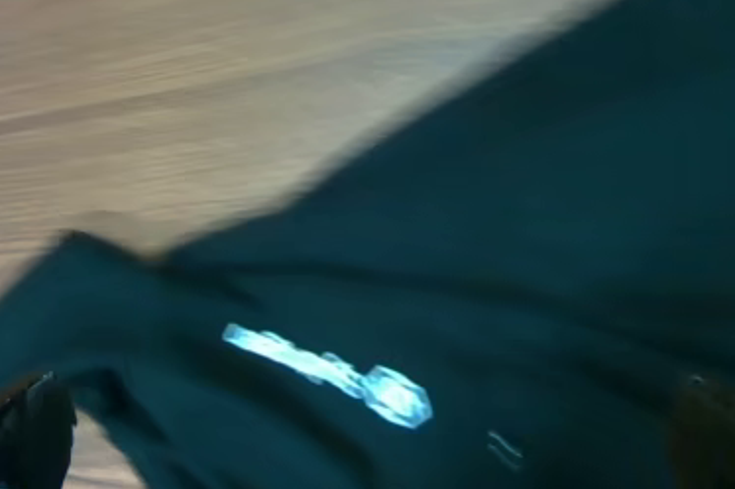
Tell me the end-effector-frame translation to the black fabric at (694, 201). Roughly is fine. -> Shift 15 cm right, 7 cm down and 20 cm forward.
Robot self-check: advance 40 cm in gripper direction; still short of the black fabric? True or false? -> false
